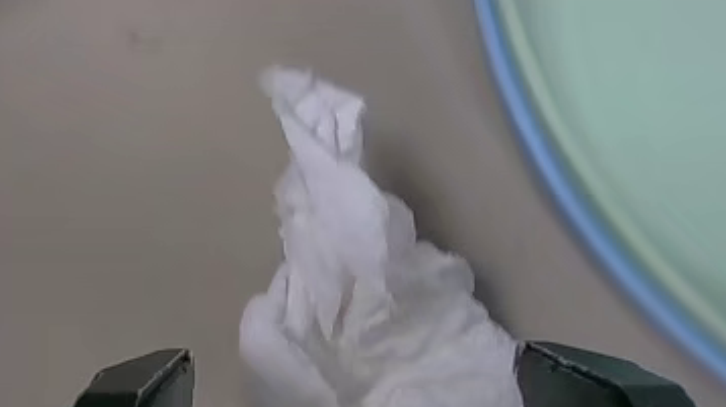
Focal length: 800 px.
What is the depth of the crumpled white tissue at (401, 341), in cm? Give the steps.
True size ≈ 3.9 cm
Opposite edges: (243, 367), (499, 326)
Apparent size = √((499 - 243)² + (367 - 326)²) = 259 px
Distance = focal length · true size / apparent size = 800 · 3.9 / 259 = 12.0 cm
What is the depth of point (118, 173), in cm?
14.5
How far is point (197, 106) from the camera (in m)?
0.150
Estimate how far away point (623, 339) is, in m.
0.142
